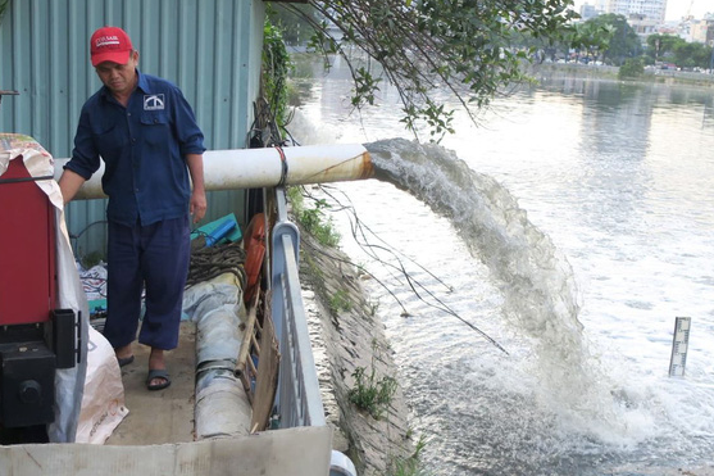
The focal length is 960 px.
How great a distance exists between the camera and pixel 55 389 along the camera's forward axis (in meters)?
3.97

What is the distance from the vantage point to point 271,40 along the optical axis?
1190cm

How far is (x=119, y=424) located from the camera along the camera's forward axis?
4709 mm

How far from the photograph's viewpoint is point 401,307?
13098 millimetres

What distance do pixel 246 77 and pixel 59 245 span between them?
13.9ft

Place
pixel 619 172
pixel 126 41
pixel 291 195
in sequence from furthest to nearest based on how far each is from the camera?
pixel 619 172 → pixel 291 195 → pixel 126 41

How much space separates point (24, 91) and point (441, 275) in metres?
8.70

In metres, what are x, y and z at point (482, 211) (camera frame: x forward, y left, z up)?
(9.48, -1.23, 0.26)

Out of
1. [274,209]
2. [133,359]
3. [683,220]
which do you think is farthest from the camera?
[683,220]

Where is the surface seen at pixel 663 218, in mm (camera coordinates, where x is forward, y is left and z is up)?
(19860, -6252, 385)

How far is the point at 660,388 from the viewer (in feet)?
33.7

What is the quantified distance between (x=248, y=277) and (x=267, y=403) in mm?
2626

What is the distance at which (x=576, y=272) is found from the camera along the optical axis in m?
15.1

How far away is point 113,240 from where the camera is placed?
504cm

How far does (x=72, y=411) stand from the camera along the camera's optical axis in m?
3.99

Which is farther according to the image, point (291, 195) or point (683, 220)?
point (683, 220)

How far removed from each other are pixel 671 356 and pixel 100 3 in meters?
7.27

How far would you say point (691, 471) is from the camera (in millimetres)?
8472

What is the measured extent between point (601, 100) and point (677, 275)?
4104cm

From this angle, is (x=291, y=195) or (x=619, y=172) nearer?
(x=291, y=195)

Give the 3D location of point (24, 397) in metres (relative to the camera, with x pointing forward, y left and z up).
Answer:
(3.82, 1.35, -0.65)

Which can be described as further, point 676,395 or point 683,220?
point 683,220

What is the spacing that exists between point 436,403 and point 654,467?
2.16 metres
